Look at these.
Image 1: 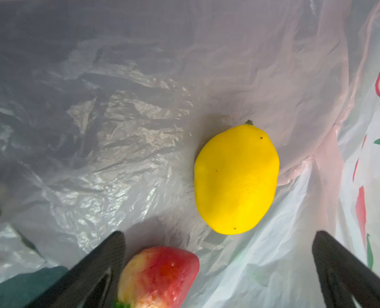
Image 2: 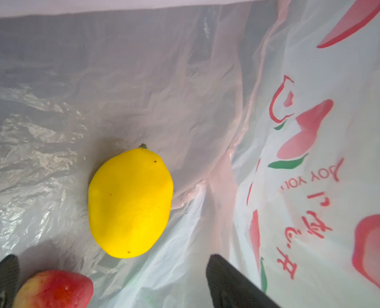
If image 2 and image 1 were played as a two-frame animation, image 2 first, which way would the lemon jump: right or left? right
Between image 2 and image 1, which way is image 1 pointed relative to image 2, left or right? left
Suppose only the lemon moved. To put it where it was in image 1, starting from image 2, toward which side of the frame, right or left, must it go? right
